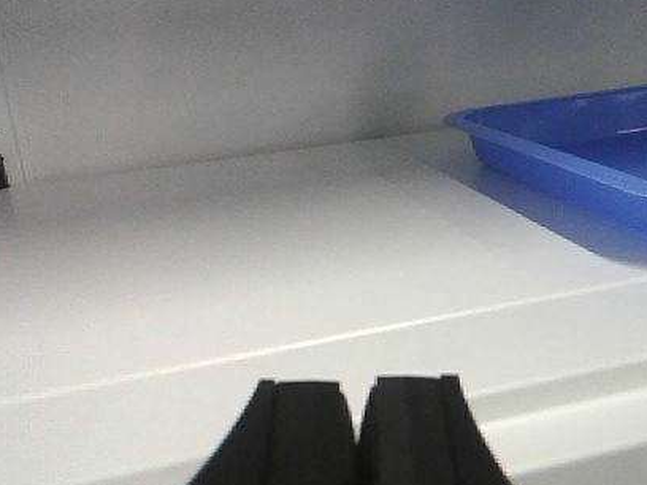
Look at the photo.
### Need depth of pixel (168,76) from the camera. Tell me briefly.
Pixel (168,76) sits about 0.584 m away.

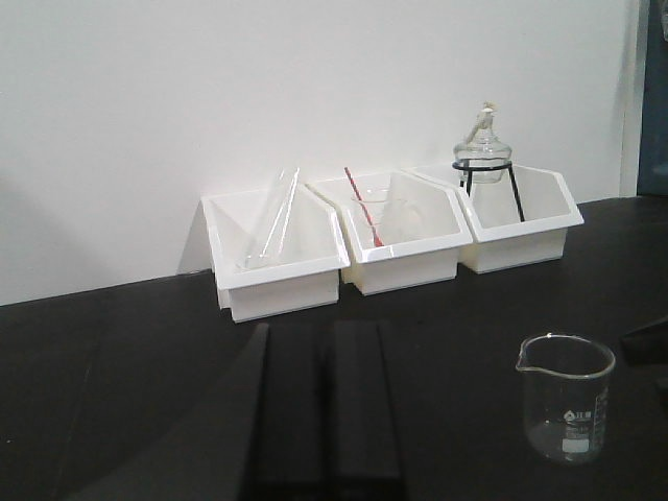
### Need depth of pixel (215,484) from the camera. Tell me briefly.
Pixel (215,484) sits about 0.064 m away.

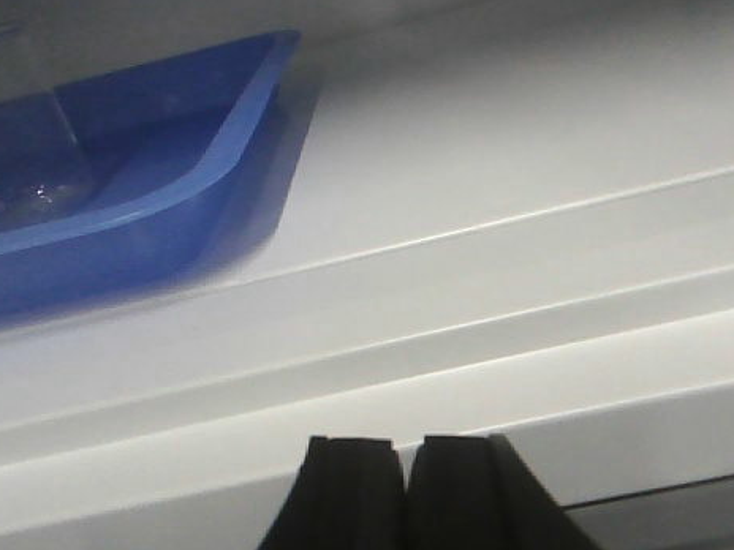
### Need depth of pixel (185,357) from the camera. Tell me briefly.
Pixel (185,357) sits about 0.207 m away.

